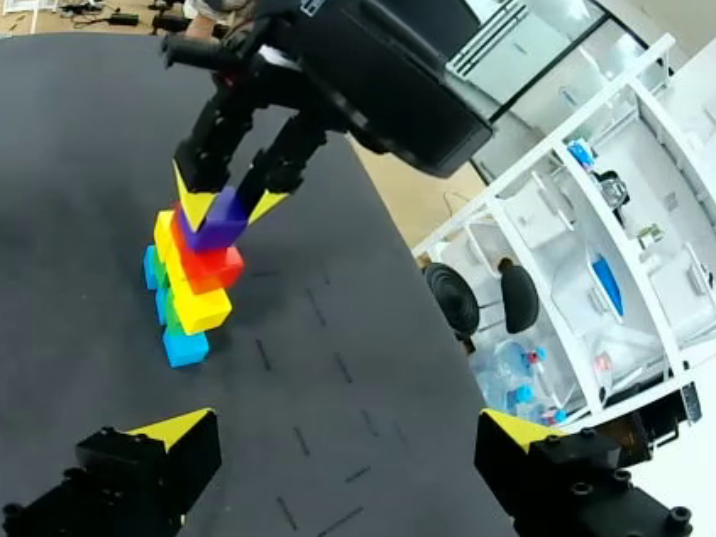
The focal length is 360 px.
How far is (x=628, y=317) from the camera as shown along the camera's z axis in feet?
4.620

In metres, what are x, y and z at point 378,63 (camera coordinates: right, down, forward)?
(0.006, -0.061, 0.094)

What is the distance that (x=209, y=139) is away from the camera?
0.471 feet

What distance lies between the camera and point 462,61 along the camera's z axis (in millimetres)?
2980

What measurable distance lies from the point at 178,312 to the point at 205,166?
12.4 centimetres

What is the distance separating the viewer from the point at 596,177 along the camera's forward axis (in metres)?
1.241

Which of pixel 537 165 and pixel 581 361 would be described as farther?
pixel 537 165

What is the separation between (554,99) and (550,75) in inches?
8.44

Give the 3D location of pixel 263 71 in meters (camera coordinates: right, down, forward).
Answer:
(-0.036, -0.076, 0.119)

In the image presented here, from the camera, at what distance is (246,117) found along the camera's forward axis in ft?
0.475

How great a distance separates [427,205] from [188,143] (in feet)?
7.335

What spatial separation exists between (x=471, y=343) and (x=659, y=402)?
1.039 metres

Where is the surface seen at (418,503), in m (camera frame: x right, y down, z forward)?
(0.067, 0.260, 0.331)

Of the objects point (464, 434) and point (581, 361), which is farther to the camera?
point (581, 361)

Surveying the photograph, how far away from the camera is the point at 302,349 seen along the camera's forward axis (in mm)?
360

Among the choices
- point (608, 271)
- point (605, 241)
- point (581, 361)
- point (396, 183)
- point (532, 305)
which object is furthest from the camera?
point (396, 183)

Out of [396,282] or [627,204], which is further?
[627,204]

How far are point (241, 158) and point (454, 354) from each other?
1.345 feet

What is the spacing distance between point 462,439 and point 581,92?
9.754 ft

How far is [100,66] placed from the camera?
37.7 cm

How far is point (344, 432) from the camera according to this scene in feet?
1.097

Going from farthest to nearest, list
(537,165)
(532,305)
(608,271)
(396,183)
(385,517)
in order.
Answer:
1. (396,183)
2. (537,165)
3. (608,271)
4. (532,305)
5. (385,517)

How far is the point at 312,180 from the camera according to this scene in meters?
0.516
